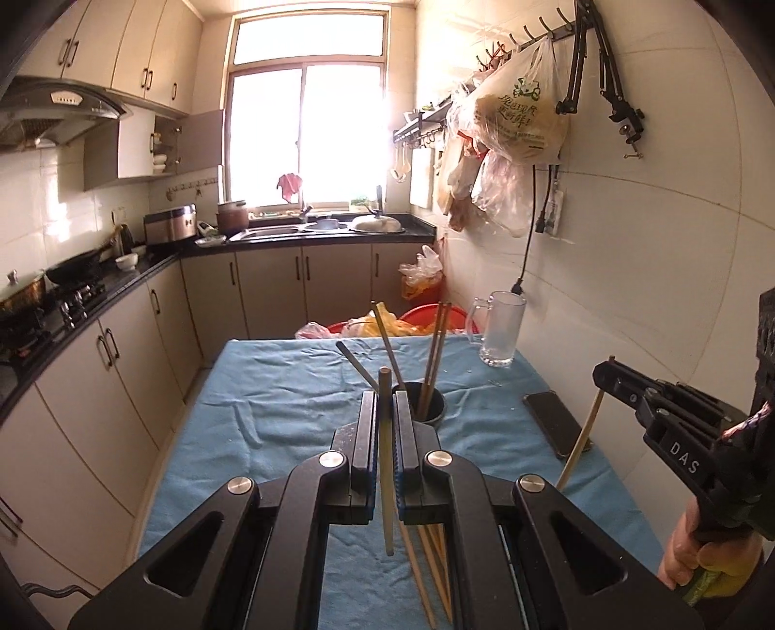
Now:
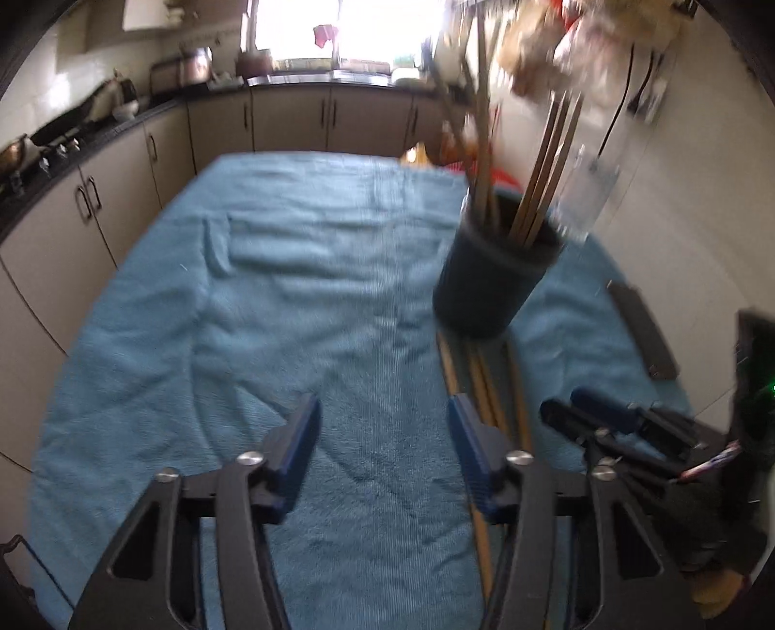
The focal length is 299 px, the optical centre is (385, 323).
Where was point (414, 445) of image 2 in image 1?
[375, 526]
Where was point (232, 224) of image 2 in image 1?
[252, 408]
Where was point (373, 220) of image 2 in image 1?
[343, 400]
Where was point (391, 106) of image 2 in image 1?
[355, 253]
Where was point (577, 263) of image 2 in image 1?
[497, 389]
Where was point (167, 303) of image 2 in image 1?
[226, 463]
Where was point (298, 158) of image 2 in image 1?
[286, 344]
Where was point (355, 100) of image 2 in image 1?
[324, 253]
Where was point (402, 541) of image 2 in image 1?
[372, 571]
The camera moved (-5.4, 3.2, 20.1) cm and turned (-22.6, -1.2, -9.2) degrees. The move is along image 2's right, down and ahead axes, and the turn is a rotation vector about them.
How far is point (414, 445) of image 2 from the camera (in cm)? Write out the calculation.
In image 1: (375, 526)
Lens distortion: too large to triangulate
Depth ≈ 18.1 cm
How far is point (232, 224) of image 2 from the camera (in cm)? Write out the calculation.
In image 1: (252, 408)
Lens distortion: too large to triangulate
Depth ≈ 29.7 cm
